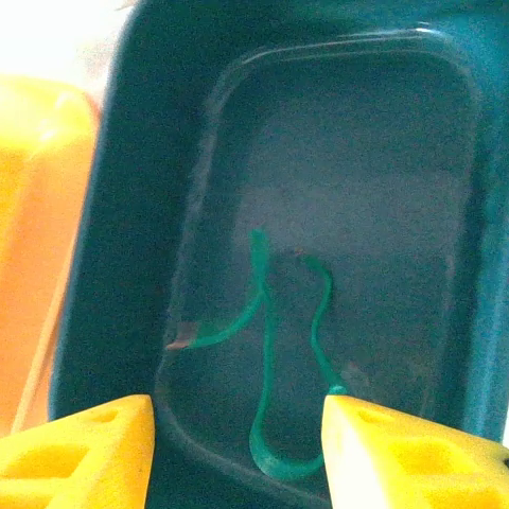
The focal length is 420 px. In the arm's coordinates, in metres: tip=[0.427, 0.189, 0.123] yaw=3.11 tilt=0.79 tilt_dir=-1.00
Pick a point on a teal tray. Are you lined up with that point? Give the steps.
Teal tray: pixel (140, 159)
Going straight down, the gripper lands at: (356, 375)
Gap right in the picture ≈ -0.085 m
Gap up in the picture ≈ 0.101 m
Picture right, in the arm's axes = (cos(yaw), sin(yaw)) = (cos(3.11), sin(3.11)) = (-1.000, 0.032)
Picture up, in the arm's axes = (-sin(yaw), cos(yaw)) = (-0.032, -1.000)
Move = gap right × picture right + gap up × picture up = -0.085 × (-1.000, 0.032) + 0.101 × (-0.032, -1.000) = (0.082, -0.104) m
Goal = tip + move = (0.427, 0.189) + (0.082, -0.104) = (0.509, 0.085) m
Length of the move = √(0.082² + (-0.104)²) = 0.132 m
Lined up (within 0.02 m)? 0.132 ≥ 0.02, so no
